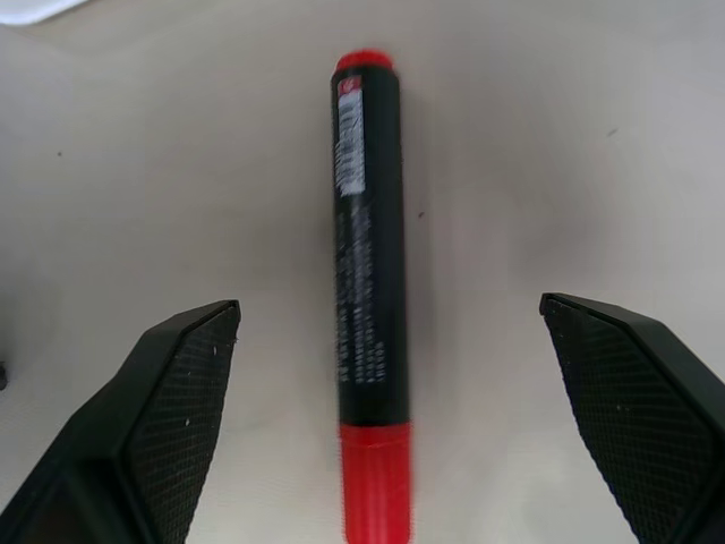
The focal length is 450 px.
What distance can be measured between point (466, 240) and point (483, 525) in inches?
2.90

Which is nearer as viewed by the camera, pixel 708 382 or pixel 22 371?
pixel 708 382

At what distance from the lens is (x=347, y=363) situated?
0.116 meters

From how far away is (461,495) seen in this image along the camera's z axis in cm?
11.6

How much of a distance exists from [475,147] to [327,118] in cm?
4.3

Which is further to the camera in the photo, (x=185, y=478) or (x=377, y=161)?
(x=377, y=161)

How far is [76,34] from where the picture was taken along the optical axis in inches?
5.51

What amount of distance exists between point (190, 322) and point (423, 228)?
7.0 centimetres

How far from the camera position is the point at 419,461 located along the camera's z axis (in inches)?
4.62

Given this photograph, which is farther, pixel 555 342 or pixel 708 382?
pixel 555 342

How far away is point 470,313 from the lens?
0.395 ft

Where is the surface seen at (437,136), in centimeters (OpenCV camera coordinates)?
(2.3, -3.9, 12.7)

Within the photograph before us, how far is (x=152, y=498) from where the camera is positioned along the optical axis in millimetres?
61

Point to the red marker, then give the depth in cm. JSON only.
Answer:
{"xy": [367, 294], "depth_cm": 11.7}

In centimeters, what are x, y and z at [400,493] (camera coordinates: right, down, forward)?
(1.1, 5.7, 11.3)

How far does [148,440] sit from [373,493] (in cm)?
6.8

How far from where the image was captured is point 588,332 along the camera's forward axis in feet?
0.270

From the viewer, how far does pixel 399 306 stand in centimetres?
11.9
